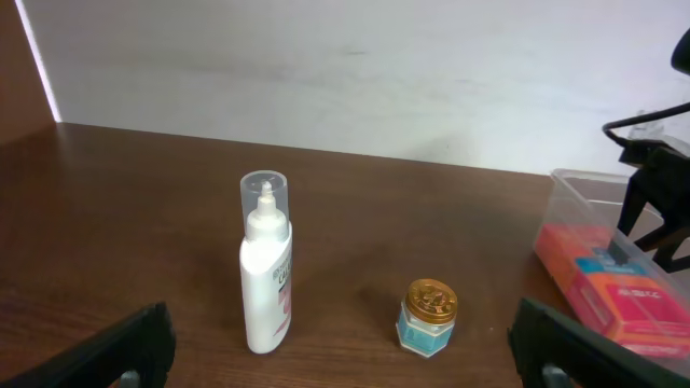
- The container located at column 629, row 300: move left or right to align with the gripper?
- left
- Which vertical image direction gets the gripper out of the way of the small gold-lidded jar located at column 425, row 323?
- up
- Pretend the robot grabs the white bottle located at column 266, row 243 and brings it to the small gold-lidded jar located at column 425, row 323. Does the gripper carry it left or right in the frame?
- right
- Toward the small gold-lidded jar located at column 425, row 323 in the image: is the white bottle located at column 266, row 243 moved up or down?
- down
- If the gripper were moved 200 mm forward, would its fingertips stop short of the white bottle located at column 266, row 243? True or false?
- false
